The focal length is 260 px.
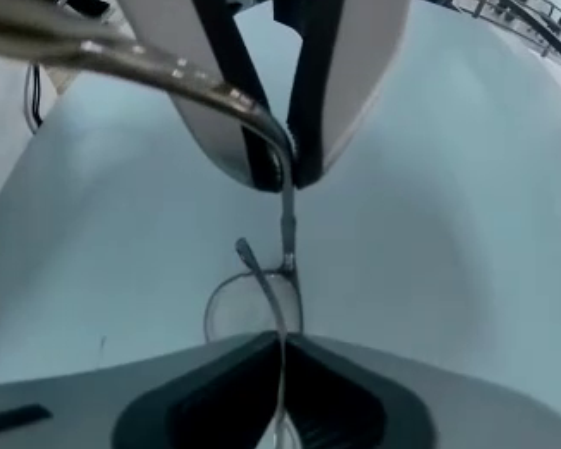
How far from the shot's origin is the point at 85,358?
0.13m

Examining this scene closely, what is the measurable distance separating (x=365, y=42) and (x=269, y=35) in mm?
294

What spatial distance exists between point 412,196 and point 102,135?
265 millimetres

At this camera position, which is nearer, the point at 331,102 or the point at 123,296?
the point at 331,102

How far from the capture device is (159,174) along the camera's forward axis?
0.597 ft

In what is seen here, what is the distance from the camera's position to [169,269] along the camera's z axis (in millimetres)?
154

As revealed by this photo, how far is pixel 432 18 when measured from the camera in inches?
14.58

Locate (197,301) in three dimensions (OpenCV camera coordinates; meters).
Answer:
(-0.049, 0.046, 0.147)

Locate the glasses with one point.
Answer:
(78, 43)

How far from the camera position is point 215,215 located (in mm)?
170

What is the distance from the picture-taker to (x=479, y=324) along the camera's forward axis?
145 mm

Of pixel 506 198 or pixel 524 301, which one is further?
pixel 506 198

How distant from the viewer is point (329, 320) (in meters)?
0.15

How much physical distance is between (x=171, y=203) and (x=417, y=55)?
0.36 m

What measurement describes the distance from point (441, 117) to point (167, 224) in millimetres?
274

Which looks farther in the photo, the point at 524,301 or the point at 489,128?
the point at 489,128

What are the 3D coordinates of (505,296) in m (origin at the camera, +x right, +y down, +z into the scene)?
(0.166, 0.056, 0.153)

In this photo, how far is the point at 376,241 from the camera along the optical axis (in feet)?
0.55
